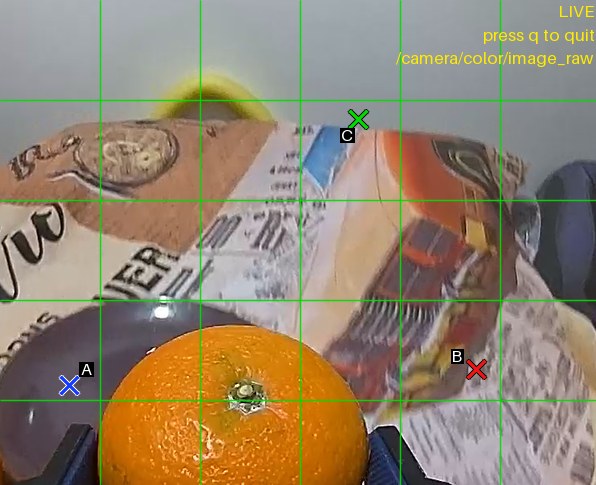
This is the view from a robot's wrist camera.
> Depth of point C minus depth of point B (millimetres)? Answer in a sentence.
Point C is farther from the camera than point B by 1033 millimeters.
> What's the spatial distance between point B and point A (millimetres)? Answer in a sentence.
Point B and point A sit about 279 millimeters from each other.
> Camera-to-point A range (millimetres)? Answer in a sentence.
The range from the camera to point A is 295 millimeters.
